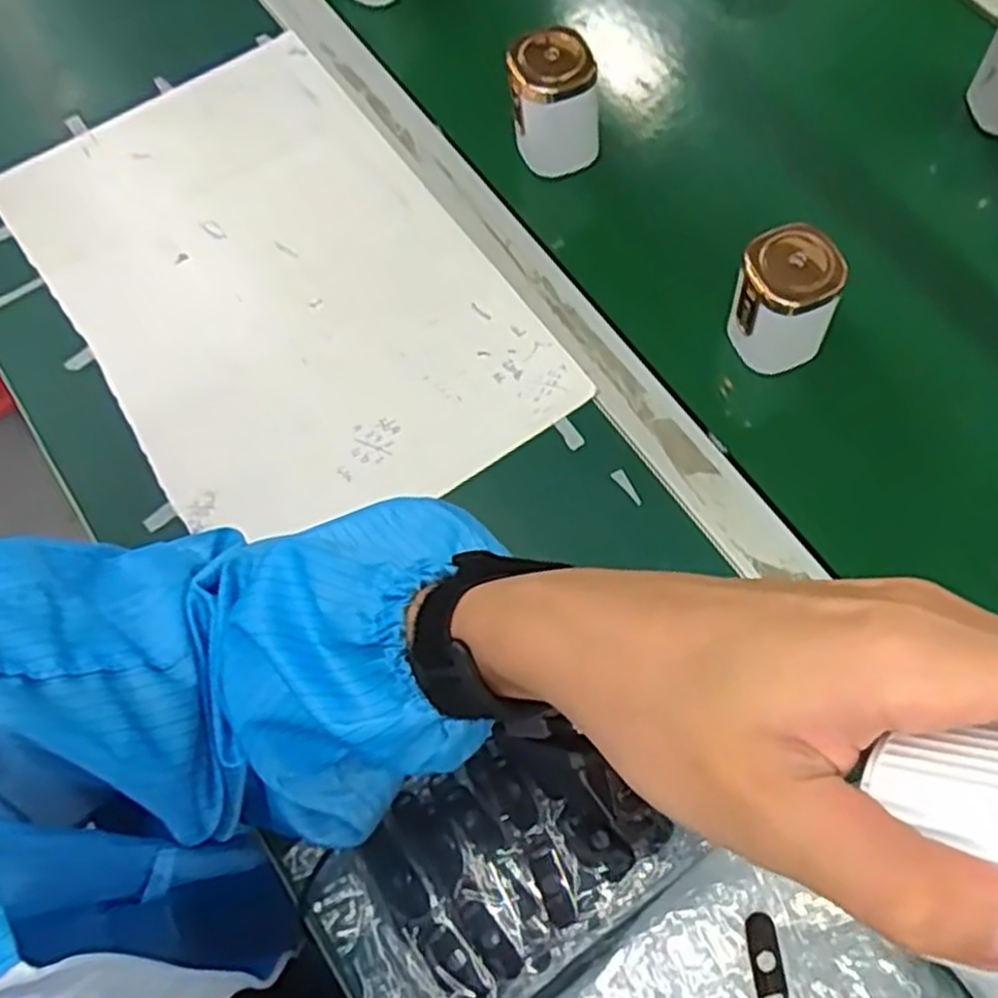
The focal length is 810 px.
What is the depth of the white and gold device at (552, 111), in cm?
55.5
